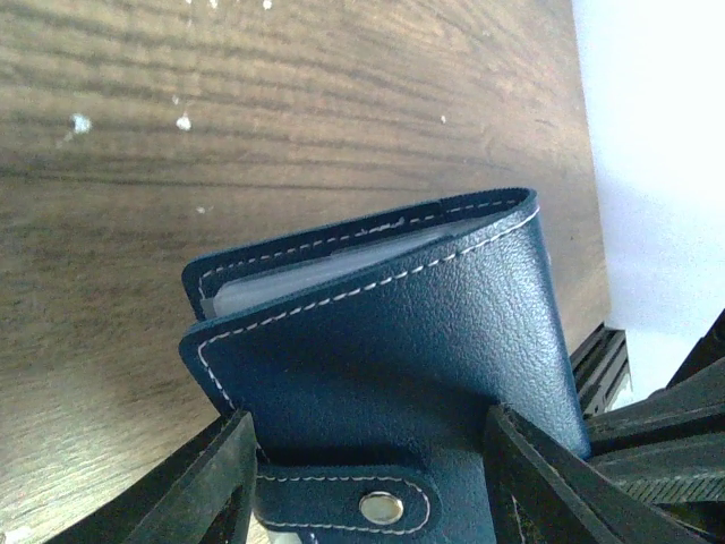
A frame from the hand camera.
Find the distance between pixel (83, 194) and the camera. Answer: The z-distance from the camera to pixel (83, 194) is 0.127 m.
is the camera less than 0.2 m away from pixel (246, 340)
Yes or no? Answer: Yes.
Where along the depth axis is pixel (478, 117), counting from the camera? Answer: The z-distance from the camera to pixel (478, 117) is 0.344 m.
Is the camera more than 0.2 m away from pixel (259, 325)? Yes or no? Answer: No.
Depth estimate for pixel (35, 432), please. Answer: The z-distance from the camera to pixel (35, 432) is 0.113 m.
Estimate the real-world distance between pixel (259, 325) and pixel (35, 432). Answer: Measured point to point, pixel (259, 325) and pixel (35, 432) are 0.080 m apart.
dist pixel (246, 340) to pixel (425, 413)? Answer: A straight line from pixel (246, 340) to pixel (425, 413) would be 0.038 m long.
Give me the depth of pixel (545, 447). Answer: Measured from the camera, pixel (545, 447) is 0.072 m away.
